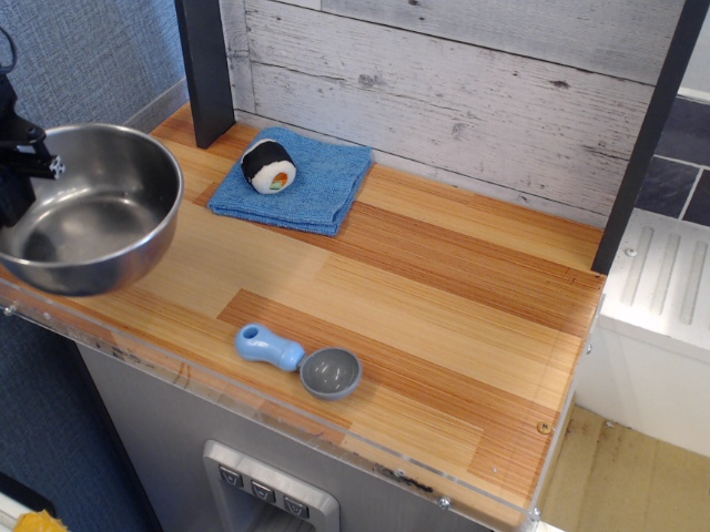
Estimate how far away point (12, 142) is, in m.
0.364
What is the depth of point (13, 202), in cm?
40.9
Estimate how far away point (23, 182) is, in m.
0.414
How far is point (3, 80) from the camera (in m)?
0.384
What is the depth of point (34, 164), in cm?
37.7
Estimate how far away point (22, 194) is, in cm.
41.6
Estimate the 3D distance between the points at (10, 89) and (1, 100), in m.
0.010
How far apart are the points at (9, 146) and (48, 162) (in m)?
0.030
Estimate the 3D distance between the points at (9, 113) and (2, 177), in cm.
3.7
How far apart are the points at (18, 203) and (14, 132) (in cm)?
6.0
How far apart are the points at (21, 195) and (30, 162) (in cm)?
4.5
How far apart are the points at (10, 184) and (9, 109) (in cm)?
4.3
